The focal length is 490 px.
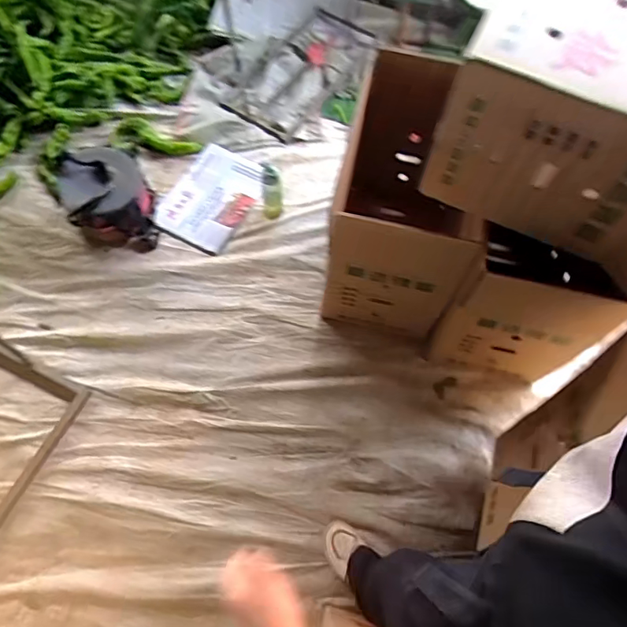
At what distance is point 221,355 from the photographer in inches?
59.16

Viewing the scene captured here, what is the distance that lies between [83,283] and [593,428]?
1.490m

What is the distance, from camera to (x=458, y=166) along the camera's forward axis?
3.114 feet

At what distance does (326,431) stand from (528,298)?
67.2 cm

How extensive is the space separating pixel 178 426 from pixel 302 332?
46.4 centimetres

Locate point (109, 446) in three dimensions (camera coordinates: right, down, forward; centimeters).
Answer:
(-57.6, 37.4, 138.7)

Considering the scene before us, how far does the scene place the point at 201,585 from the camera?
1.247m

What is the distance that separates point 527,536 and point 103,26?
2582 mm

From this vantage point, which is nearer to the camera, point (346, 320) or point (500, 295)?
point (500, 295)

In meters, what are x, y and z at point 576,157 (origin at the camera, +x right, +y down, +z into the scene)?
(0.443, -0.263, 0.829)

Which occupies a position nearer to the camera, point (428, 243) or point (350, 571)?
point (428, 243)

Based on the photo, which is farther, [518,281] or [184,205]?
[184,205]

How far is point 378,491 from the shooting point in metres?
1.340

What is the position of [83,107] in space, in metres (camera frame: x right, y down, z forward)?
(-0.915, -0.818, 1.956)

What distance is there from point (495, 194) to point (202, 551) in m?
1.112

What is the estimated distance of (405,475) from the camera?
1369mm

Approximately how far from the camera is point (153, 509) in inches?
51.85

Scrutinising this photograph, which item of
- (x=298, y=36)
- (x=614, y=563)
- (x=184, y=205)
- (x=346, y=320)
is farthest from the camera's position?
(x=298, y=36)

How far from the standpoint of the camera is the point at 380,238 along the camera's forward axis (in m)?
1.097

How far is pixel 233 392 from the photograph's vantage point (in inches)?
57.10

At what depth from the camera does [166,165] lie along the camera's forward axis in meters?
1.874

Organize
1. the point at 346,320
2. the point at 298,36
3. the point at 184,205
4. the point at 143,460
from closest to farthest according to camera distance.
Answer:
1. the point at 143,460
2. the point at 346,320
3. the point at 184,205
4. the point at 298,36

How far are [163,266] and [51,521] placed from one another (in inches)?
31.87
